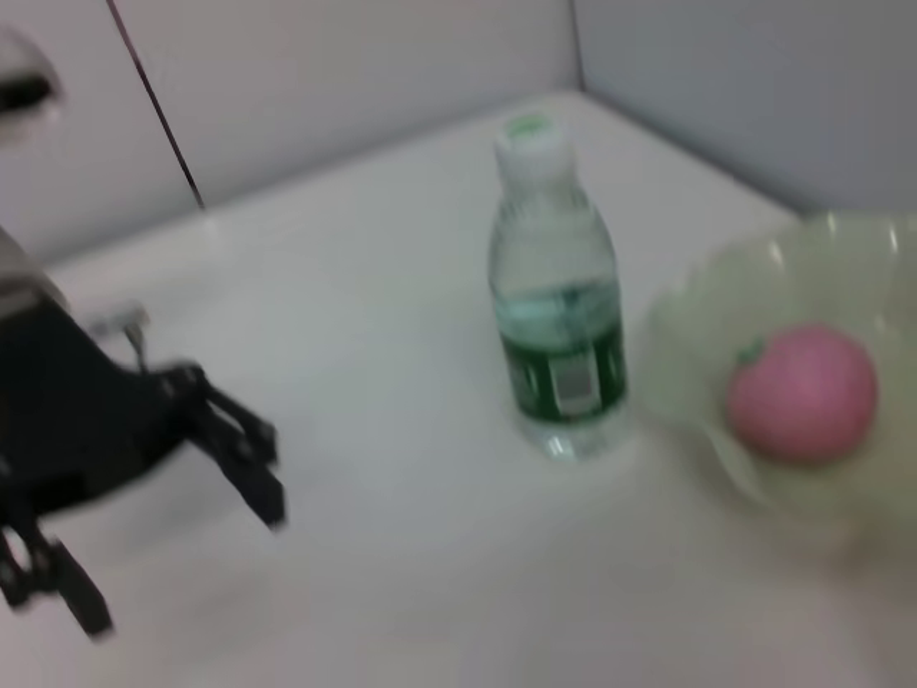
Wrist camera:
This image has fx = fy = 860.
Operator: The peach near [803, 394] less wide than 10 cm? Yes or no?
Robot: yes
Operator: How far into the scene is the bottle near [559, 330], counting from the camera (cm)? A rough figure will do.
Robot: approximately 39 cm
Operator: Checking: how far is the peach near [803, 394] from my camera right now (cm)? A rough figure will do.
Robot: approximately 38 cm
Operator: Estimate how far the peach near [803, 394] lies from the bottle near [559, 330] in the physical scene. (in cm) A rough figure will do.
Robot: approximately 11 cm
